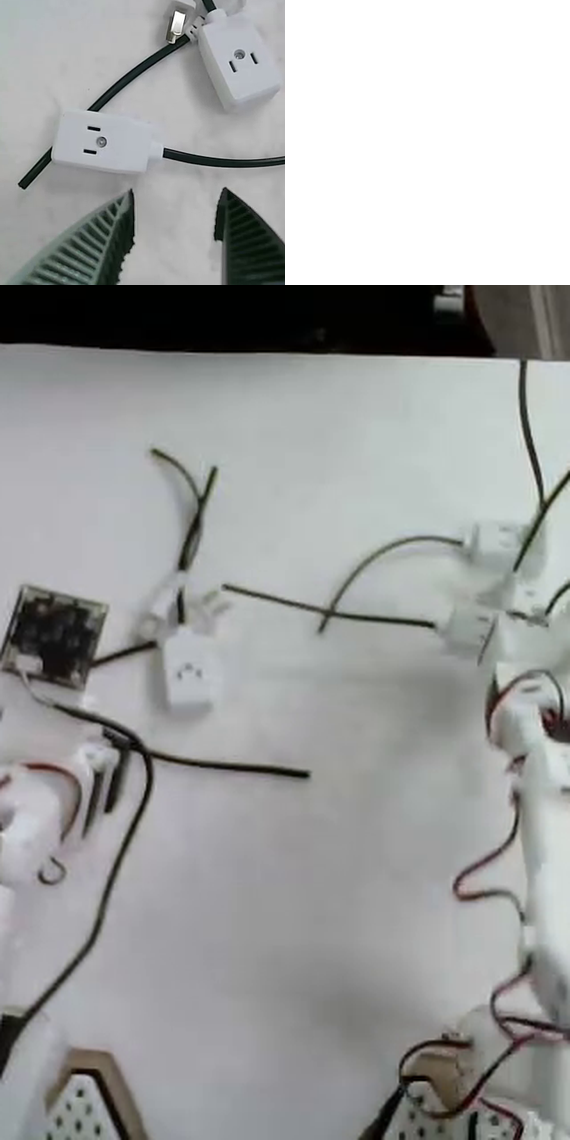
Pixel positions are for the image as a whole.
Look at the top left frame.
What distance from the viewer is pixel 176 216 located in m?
0.173

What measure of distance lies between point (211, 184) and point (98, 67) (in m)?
0.086

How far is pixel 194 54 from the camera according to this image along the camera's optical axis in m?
0.183

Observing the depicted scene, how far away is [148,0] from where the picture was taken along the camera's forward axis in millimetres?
185

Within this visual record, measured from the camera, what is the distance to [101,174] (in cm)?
18.0

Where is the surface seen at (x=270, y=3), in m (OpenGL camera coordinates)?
(0.067, 0.072, -0.178)

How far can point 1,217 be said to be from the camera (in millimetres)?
183

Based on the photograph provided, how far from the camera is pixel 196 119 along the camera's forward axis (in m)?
0.177

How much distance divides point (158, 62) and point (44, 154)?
78 millimetres

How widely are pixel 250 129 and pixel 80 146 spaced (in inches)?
3.36

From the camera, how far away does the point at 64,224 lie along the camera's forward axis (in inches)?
7.01

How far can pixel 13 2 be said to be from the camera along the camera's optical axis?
19.4cm

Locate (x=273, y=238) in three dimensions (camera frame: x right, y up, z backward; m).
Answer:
(0.037, -0.027, -0.099)

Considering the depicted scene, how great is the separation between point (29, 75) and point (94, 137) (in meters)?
0.059

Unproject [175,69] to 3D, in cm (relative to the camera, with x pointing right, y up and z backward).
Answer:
(1.7, 3.9, -18.2)

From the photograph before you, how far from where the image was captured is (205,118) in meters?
0.177

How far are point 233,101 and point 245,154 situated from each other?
0.029 metres

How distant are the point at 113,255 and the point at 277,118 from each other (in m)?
0.117
